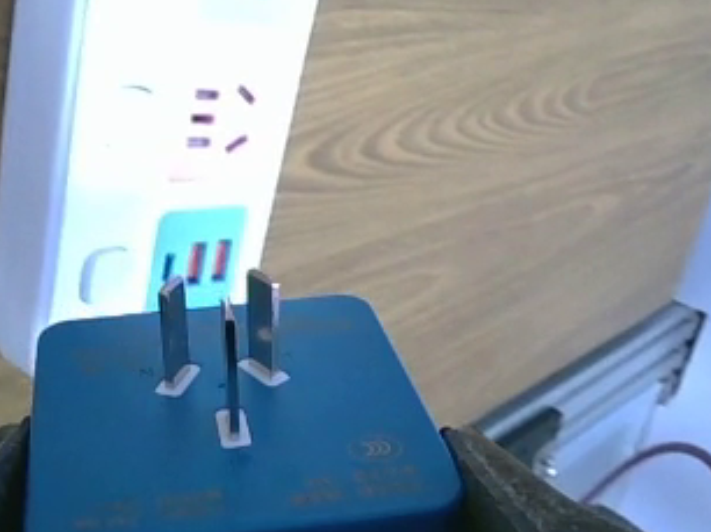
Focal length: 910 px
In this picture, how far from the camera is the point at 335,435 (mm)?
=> 128 millimetres.
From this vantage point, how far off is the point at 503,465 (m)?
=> 0.121 metres.
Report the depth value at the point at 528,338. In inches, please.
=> 21.5 inches.
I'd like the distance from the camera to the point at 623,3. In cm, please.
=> 46.5 centimetres.
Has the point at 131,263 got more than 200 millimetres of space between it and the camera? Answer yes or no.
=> Yes.
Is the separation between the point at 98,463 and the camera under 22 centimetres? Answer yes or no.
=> Yes.
